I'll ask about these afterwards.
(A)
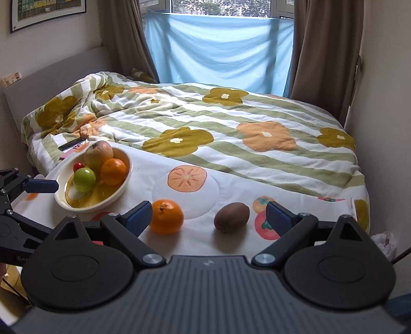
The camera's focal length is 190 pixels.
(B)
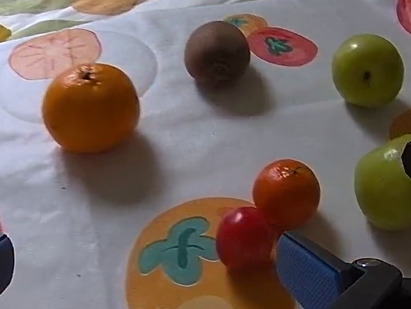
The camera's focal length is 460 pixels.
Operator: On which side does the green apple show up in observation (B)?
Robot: right
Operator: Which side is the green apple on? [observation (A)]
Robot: left
